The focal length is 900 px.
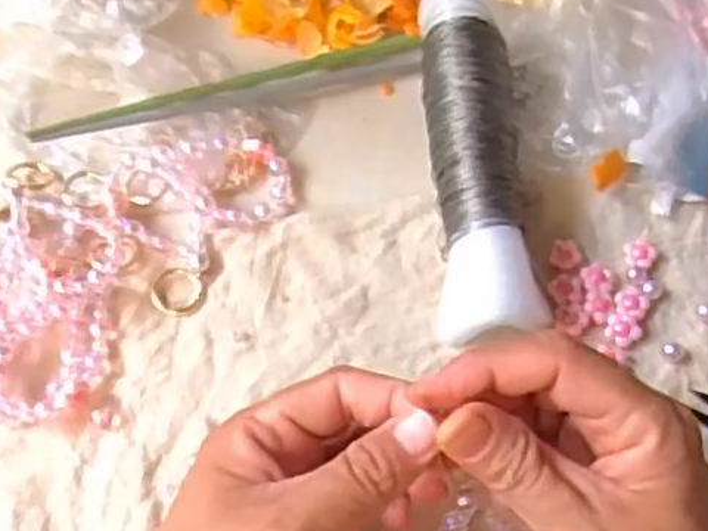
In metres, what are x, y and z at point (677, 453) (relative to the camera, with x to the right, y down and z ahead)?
(0.103, 0.060, 0.278)

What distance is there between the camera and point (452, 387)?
0.285 metres

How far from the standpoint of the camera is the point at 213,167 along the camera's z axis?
0.438 meters

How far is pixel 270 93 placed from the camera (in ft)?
1.539

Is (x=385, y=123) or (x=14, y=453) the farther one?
(x=385, y=123)

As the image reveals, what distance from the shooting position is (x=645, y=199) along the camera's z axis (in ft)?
1.407

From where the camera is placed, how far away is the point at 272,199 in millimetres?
438

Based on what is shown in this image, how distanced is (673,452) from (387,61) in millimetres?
276

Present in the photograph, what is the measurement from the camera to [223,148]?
0.439 m

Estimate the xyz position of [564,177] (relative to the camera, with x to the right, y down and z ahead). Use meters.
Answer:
(0.099, -0.041, 0.426)

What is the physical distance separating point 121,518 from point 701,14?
38.3 centimetres

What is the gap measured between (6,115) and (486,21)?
0.238m

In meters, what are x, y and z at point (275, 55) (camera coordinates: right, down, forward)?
(-0.041, -0.109, 0.487)

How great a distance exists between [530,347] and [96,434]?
7.72 inches

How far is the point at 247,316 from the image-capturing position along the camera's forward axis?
40.9 centimetres

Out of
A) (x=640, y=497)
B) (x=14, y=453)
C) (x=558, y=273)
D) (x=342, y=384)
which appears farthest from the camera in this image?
(x=558, y=273)

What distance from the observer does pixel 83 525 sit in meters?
0.365

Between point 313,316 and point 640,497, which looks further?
point 313,316

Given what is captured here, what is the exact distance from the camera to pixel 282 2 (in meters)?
0.493

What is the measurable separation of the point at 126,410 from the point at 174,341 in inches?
1.45

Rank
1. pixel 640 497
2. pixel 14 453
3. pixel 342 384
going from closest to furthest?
1. pixel 640 497
2. pixel 342 384
3. pixel 14 453

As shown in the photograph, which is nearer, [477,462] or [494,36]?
[477,462]

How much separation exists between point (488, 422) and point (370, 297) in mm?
143
